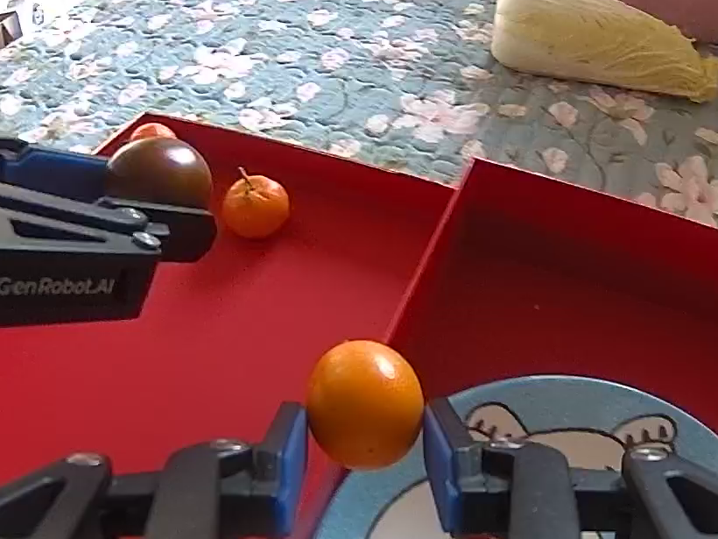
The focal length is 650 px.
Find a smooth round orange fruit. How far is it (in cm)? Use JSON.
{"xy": [366, 405], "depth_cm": 13.6}
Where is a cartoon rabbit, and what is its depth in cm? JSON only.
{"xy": [651, 432], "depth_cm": 26.6}
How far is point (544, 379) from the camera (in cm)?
27.6
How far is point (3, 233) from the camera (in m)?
0.12
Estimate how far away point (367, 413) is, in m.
0.14
